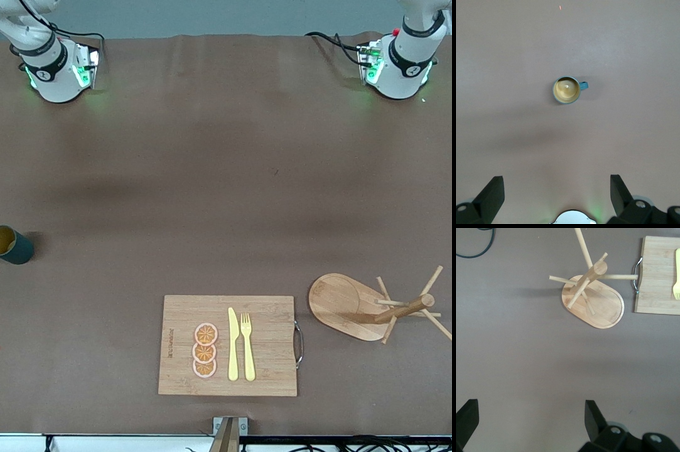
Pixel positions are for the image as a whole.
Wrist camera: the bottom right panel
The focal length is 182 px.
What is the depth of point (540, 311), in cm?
61.2
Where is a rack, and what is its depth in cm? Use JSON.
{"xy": [593, 297], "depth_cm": 59.8}
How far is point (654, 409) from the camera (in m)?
0.660
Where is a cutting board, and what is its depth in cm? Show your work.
Location: (665, 274)
Opposite edges: (662, 313), (666, 237)
Apparent span = √((666 − 662)² + (313 − 237)²) = 76 px
Actual span ≈ 23.7 cm
Depth = focal length × actual span ÷ apparent span = 182 × 23.7 ÷ 76 = 56.8 cm
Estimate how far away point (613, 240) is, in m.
0.583
